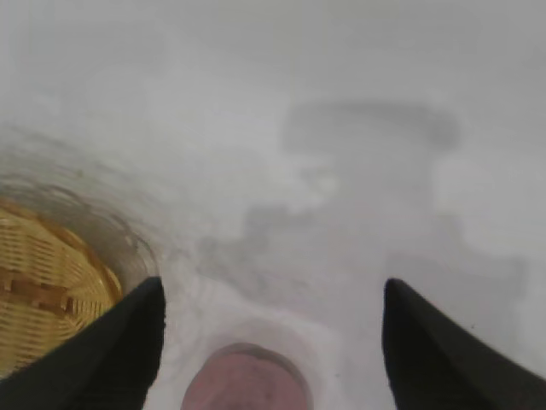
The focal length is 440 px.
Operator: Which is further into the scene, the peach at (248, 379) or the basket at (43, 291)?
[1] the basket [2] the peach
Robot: 1
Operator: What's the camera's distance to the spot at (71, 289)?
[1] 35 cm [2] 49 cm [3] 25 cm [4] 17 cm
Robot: 3
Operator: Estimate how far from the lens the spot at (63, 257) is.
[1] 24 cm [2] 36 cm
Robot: 1
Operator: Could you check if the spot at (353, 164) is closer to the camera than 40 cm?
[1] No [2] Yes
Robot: 2
